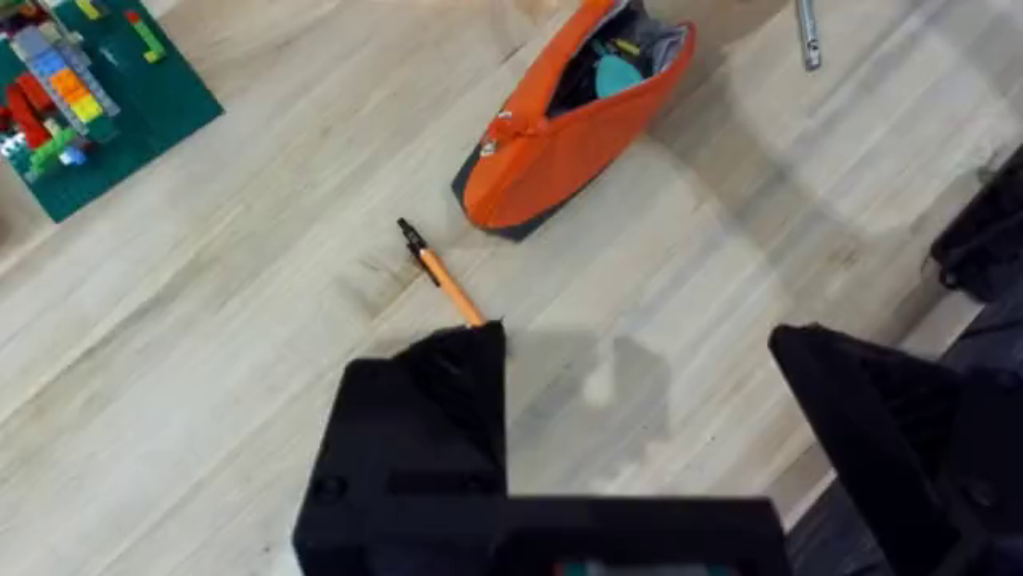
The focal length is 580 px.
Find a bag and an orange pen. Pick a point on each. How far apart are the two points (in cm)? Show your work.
Bag: at (571, 119), depth ~ 40.8 cm
Orange pen: at (438, 274), depth ~ 47.3 cm
Offset in the image plane ~ 14.6 cm
Depth offset = 47.3 - 40.8 = 6.5 cm
Straight-line distance = sqrt(offset in the image plane**2 + depth offset**2) = sqrt(14.6**2 + 6.5**2) = 16.0 cm
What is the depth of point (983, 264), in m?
0.498
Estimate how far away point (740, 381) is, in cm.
48.5
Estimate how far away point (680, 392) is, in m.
0.481
